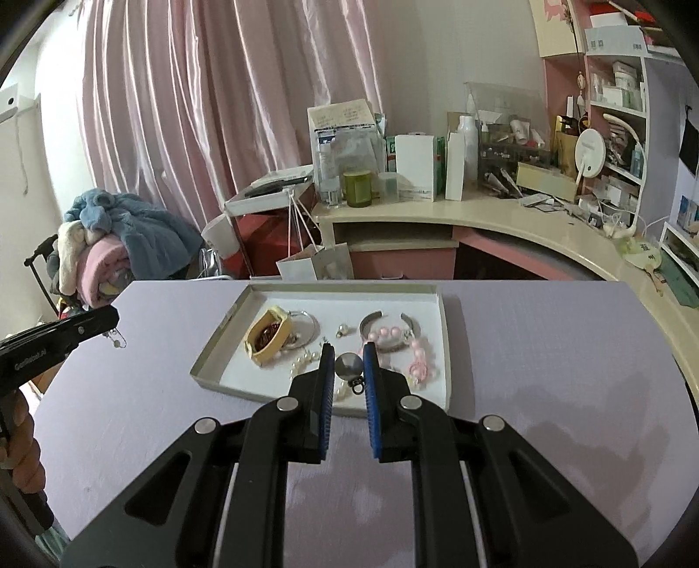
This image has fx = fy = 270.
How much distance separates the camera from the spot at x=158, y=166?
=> 97.9 cm
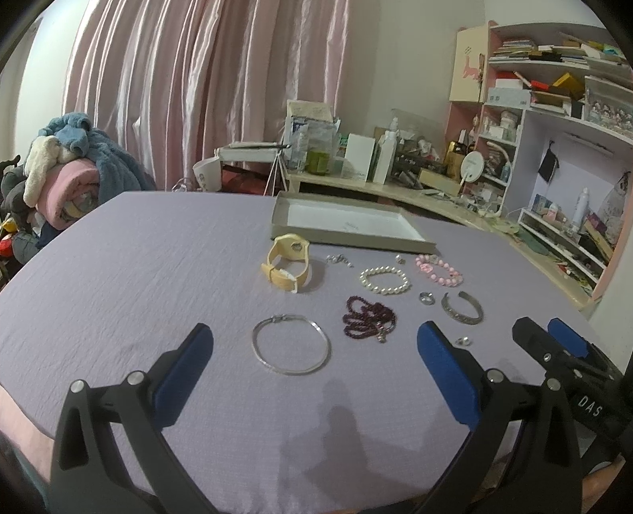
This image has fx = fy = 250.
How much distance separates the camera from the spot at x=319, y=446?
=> 13.6 cm
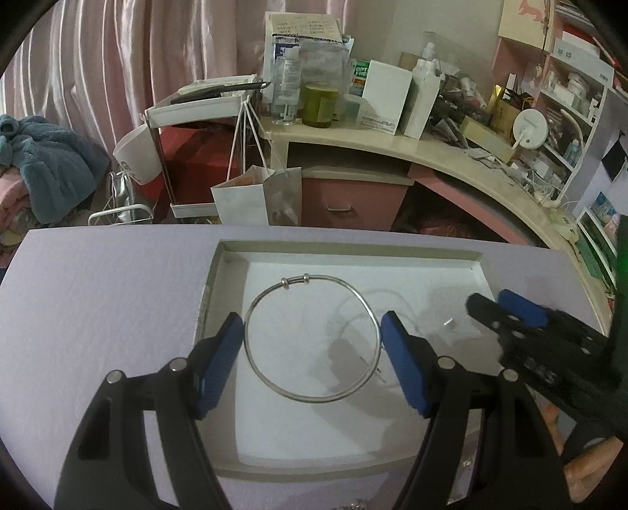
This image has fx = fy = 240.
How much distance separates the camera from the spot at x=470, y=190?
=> 53.7 cm
